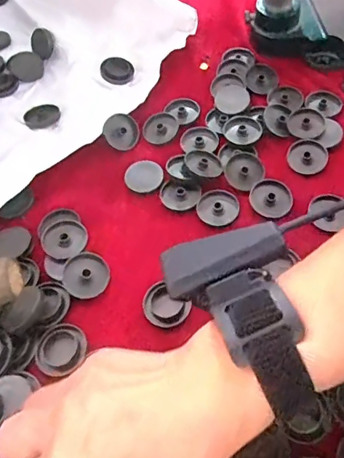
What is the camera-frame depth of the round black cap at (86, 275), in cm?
34.1
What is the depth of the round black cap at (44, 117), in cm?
44.4
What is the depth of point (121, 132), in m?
0.420
